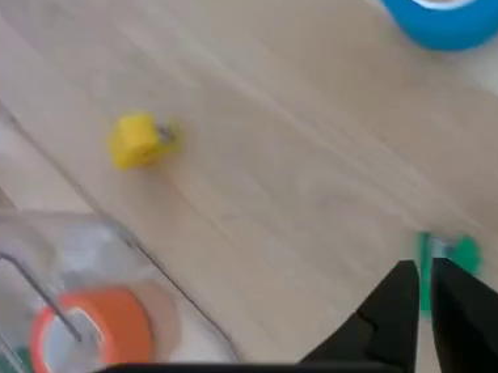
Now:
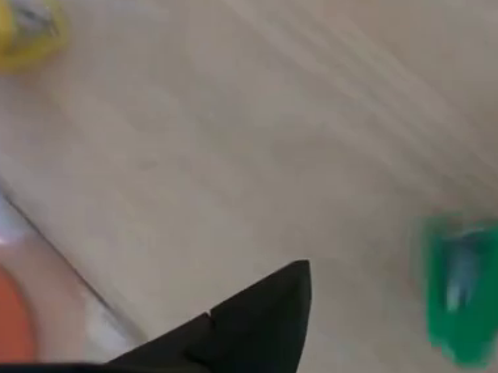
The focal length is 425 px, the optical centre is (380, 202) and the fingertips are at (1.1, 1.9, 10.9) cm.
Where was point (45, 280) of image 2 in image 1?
[162, 301]
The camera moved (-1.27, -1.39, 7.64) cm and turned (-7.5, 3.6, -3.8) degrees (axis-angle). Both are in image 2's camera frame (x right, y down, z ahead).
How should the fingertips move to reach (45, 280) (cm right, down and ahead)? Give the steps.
In image 1: (162, 301)
Lens distortion: small
Corrected for the turn = (162, 301) rotated by (7.5, -3.6, 3.8) degrees = (127, 231)
Shift in x = 127 − 45 = 82 px
Pixels from centre = 127 − 380 = -253 px
Depth = (focal length × move right − pixels from centre × move ahead) / shift = (425 × (-1.27) − (-253) × 7.64) / 82 = (-539.75 − (-1932.92)) / 82 = 1393.17 / 82 = 17.0 cm
Right of the camera ≈ -13.6 cm
Down from the camera ≈ 3.2 cm
Offset = (right, down, depth) − fingertips = (-13.6, 3.2, 17.0) − (1.1, 1.9, 10.9) = (-14.7, 1.3, 6.1) cm
Would the fingertips close on that exact spot? no
